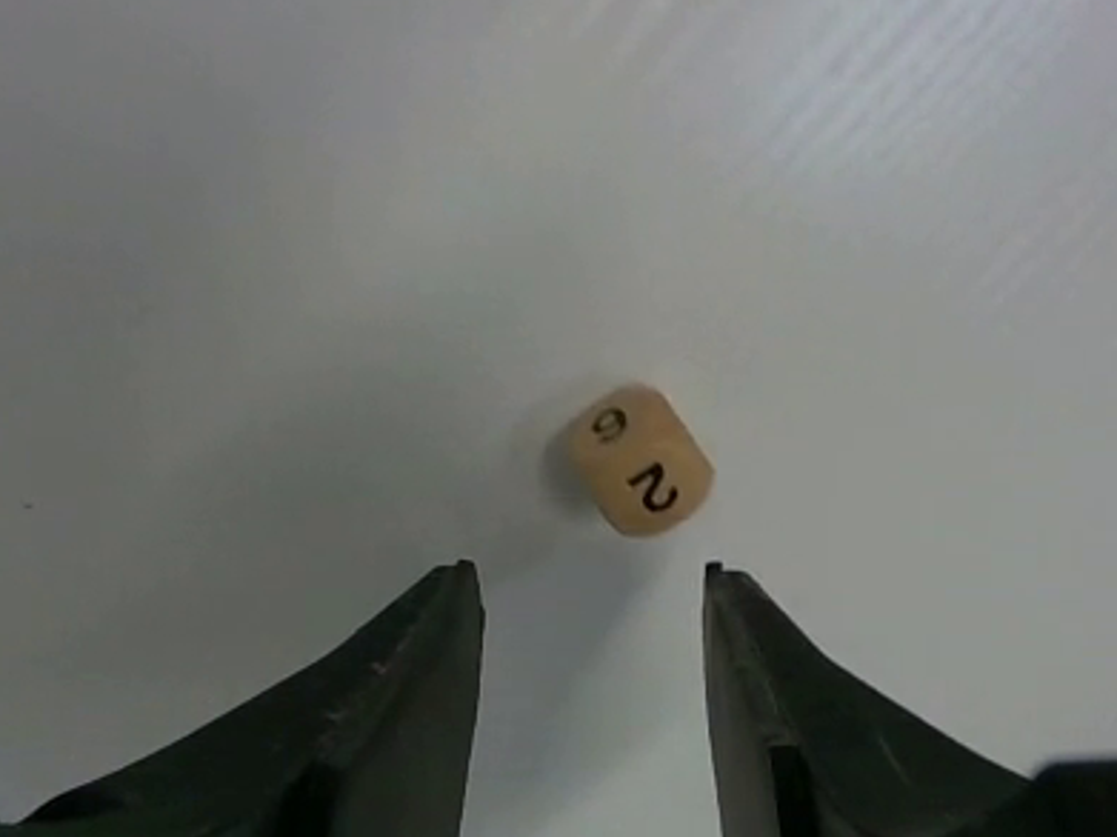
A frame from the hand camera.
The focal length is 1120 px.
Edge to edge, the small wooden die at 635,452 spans 0.015 meters.
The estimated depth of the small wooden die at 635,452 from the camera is 0.149 meters.
